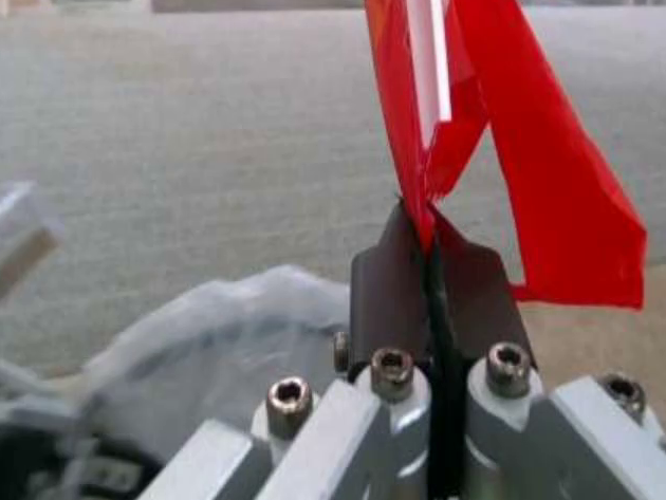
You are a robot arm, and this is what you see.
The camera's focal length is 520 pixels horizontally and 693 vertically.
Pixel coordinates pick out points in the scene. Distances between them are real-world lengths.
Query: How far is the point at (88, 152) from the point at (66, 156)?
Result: ~5 cm
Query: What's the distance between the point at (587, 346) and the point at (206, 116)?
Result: ~113 cm
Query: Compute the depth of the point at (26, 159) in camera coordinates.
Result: ~125 cm
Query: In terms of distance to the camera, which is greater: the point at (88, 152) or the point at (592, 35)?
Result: the point at (592, 35)
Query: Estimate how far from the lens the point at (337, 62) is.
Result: ~192 cm
